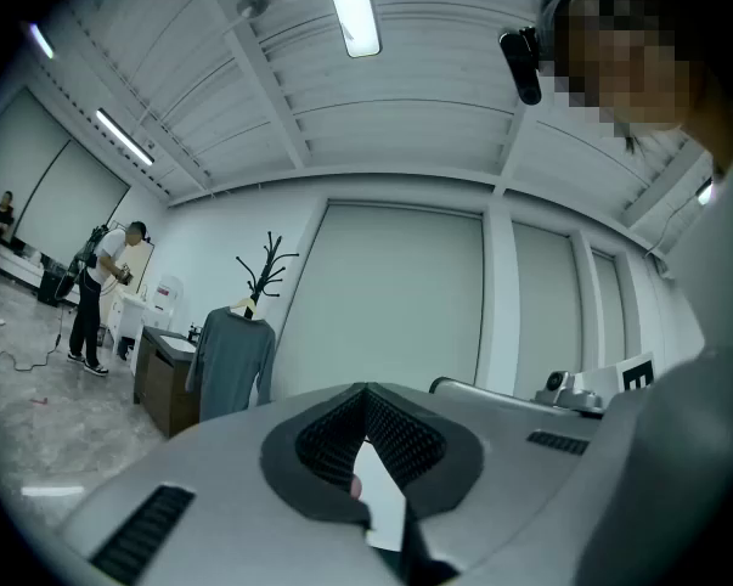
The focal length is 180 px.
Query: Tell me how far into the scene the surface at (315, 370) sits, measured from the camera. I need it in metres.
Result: 1.38
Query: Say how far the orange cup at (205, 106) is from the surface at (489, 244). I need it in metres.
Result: Not in the image
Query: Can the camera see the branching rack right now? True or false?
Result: True
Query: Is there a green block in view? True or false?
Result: False
